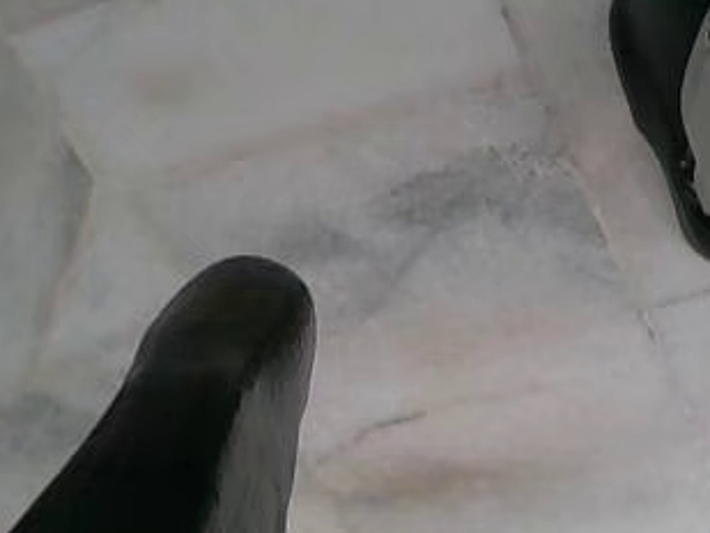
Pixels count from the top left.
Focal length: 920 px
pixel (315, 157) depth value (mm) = 611
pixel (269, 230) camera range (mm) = 633
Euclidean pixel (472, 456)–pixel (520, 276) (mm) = 137
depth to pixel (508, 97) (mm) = 578
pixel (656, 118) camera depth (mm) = 539
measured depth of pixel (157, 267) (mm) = 658
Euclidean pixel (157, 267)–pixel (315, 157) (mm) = 139
